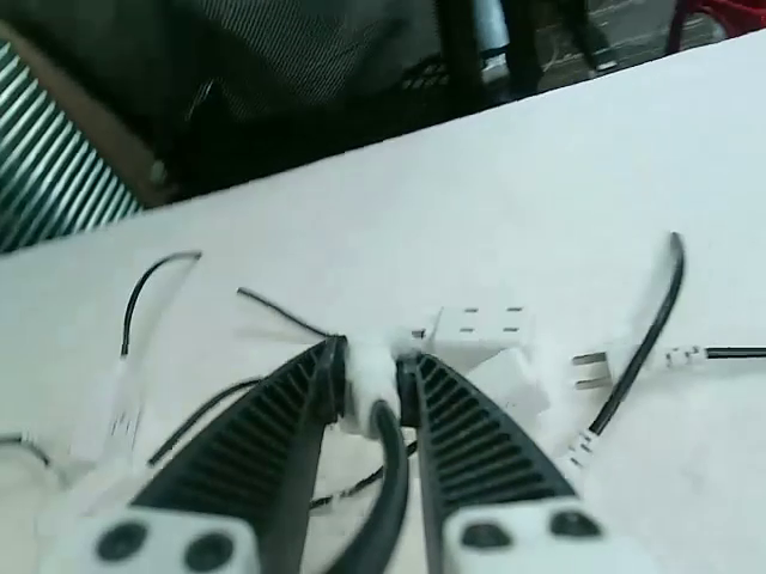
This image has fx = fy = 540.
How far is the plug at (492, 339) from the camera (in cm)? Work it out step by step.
Real span ≈ 5.0 cm
Endpoints: (429, 339), (529, 339)
Apparent span = 529 − 429 = 100 px
Distance = focal length × real span ÷ apparent span = 540 × 5.0 ÷ 100 = 27.0 cm
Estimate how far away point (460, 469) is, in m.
0.09
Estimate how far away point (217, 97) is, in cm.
60.6
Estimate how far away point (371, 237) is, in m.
0.36
